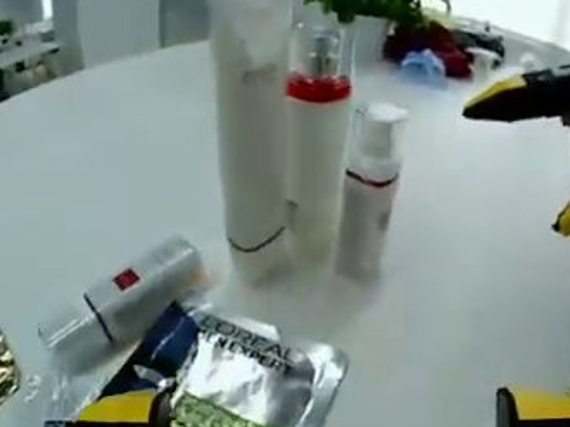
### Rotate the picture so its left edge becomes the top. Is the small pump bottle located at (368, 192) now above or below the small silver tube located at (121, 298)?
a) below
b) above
a

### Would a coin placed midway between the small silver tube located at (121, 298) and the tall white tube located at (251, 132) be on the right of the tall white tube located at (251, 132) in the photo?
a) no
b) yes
a

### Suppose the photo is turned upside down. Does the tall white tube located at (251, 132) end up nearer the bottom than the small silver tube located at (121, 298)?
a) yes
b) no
a

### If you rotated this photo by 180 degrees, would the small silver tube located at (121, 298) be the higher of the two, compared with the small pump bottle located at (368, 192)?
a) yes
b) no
a

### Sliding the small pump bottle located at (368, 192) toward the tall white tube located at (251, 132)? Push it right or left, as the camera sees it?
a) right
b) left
b

